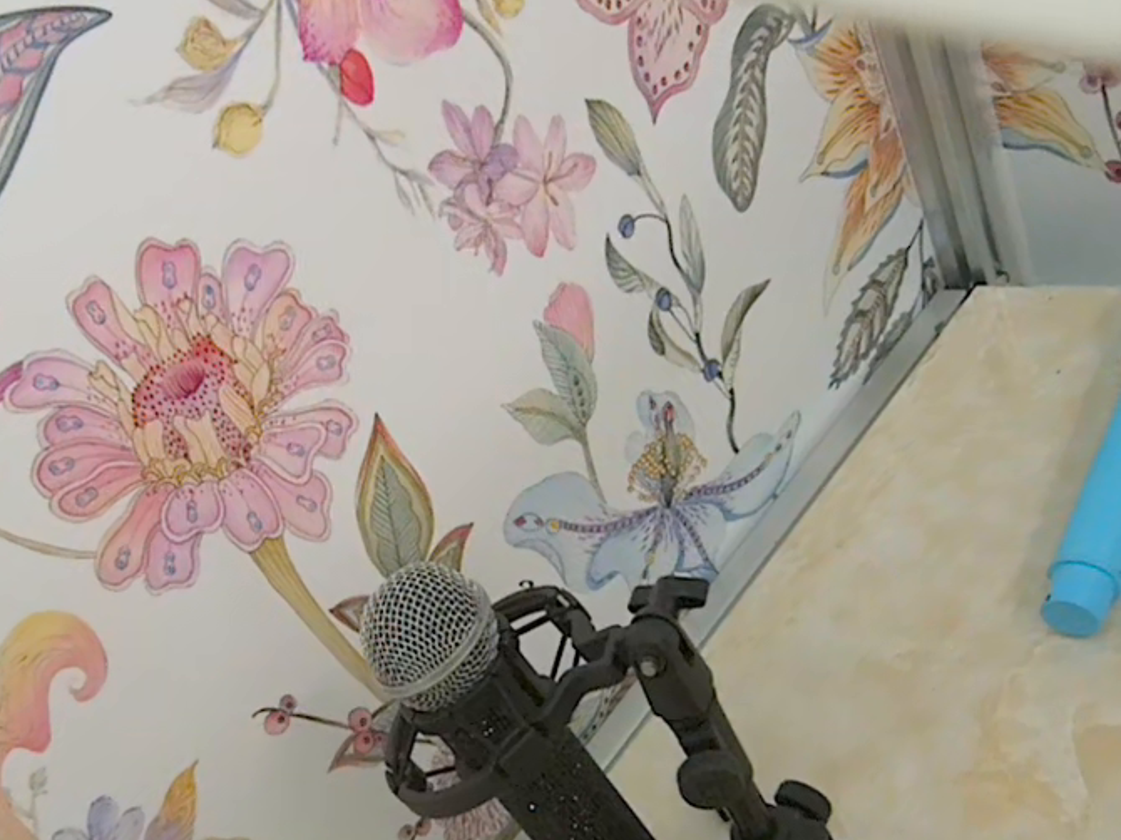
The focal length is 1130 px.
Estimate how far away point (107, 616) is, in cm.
47.7
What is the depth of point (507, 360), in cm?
57.6
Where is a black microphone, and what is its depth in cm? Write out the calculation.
Position in the image: (447, 658)
Opposite edges: (415, 812), (570, 707)
Span in the image = sqrt((570 - 415)^2 + (812 - 707)^2) = 187 px
Real span: about 6.6 cm
Depth = focal length * real span / span in the image = 1130 * 6.6 / 187 = 39.9 cm
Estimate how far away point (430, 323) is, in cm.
54.6
